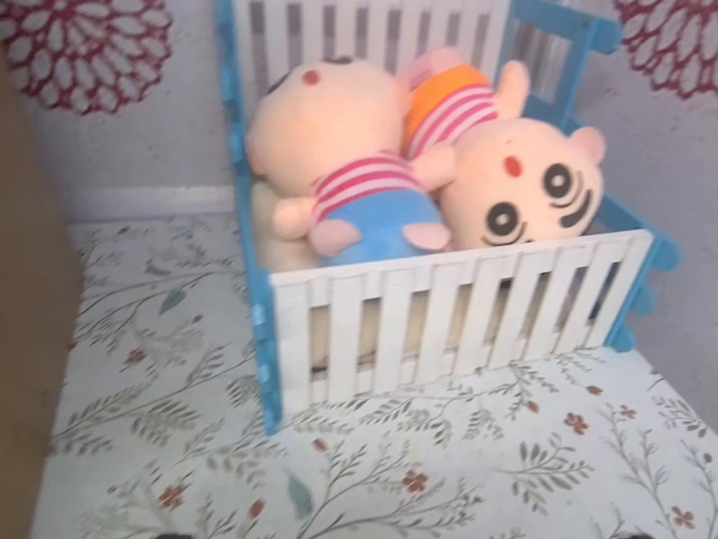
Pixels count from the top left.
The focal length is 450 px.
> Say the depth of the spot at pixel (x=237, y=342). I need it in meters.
About 0.361 m.
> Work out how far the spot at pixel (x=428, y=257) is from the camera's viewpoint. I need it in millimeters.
About 277 mm.
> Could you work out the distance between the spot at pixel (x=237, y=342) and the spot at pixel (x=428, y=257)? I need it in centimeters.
About 17.2 cm.
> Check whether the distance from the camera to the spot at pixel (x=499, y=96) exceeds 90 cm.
No.
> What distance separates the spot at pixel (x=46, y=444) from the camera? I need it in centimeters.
About 28.0 cm.
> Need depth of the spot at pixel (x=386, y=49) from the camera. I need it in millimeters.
About 465 mm.
